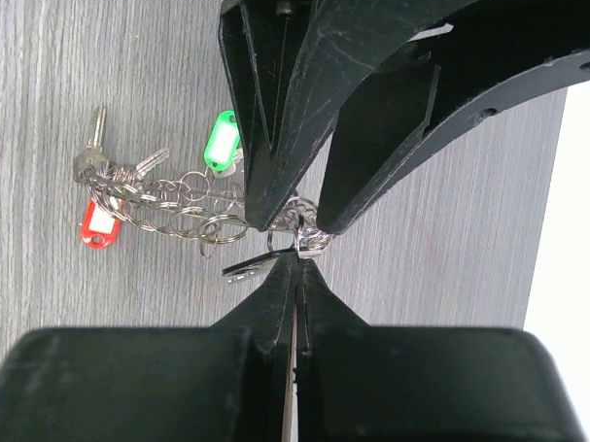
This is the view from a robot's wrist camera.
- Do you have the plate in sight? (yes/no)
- no
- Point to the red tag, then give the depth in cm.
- <99, 224>, 26.0 centimeters
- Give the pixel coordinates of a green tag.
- <223, 140>
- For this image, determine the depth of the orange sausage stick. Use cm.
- I can't answer that: there isn't an orange sausage stick in the photo.
